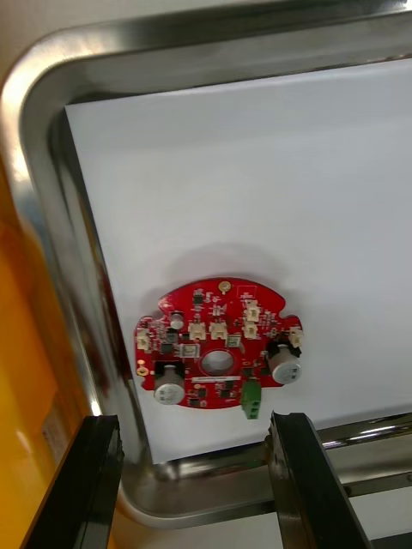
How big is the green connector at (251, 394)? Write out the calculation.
Physical span: about 2.2 cm
Opposite edges: (251, 380), (251, 419)
Span in pixels = 419 - 380 = 39 px
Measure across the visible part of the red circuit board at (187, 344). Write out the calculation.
Physical span: about 8.3 cm
Opposite edges: (134, 347), (287, 339)
Span in pixels = sqrt((287 - 134)^2 + (347 - 339)^2) = 153 px
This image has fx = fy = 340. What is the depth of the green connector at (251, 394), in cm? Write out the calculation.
Depth = focal length * physical span / span in pixels = 340 * 2.2 / 39 = 19.2 cm
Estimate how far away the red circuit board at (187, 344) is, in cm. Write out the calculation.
Depth = focal length * physical span / span in pixels = 340 * 8.3 / 153 = 18.4 cm
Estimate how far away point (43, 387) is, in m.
0.163
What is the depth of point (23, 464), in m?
0.132
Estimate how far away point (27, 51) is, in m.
0.122
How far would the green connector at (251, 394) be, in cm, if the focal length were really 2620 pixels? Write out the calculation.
Depth = focal length * physical span / span in pixels = 2620 * 2.2 / 39 = 147.8 cm
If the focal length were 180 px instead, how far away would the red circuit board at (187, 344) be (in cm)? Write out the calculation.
Depth = focal length * physical span / span in pixels = 180 * 8.3 / 153 = 9.8 cm
